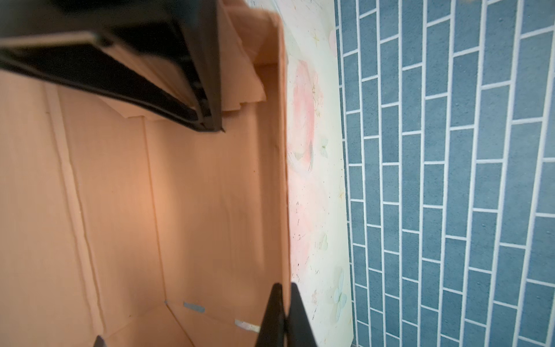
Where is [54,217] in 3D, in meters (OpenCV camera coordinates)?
(-0.134, 0.020, 0.115)

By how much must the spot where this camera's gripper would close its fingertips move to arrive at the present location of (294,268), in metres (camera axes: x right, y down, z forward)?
(0.023, 0.093, 0.244)

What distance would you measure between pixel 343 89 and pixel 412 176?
260mm

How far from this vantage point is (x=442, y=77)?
1.285ft

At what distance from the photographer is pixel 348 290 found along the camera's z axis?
0.588 m

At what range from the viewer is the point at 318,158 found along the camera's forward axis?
0.413 metres

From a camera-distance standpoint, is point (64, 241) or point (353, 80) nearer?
point (64, 241)

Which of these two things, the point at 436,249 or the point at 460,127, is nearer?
the point at 460,127

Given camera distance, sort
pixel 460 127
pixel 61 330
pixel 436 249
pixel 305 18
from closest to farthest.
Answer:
pixel 61 330, pixel 305 18, pixel 460 127, pixel 436 249

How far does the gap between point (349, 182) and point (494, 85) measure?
323 mm

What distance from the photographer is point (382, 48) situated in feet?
1.439

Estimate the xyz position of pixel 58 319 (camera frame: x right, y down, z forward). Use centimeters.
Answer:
(-13.4, 7.8, 11.7)

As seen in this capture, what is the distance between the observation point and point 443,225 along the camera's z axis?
44.3cm

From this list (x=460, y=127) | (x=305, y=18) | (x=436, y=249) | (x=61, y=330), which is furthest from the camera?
(x=436, y=249)

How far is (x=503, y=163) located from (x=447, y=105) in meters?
0.142

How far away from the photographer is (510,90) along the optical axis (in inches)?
13.59

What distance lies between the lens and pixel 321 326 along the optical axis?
0.438 meters

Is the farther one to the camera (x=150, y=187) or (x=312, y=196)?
(x=312, y=196)

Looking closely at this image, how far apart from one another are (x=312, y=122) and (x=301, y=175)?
4.22 inches

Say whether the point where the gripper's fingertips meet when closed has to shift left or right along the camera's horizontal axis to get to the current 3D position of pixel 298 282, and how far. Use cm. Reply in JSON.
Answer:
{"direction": "right", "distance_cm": 3.3}

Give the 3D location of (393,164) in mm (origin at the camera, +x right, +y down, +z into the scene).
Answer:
(274, -36, 475)

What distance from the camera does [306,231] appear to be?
1.233 feet

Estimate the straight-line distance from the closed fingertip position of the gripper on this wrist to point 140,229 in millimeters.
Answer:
126

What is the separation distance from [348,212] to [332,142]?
20.6cm

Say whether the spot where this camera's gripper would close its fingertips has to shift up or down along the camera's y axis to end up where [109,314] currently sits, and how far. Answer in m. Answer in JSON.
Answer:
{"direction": "down", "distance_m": 0.038}

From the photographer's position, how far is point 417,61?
1.341 ft

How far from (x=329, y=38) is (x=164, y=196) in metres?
0.474
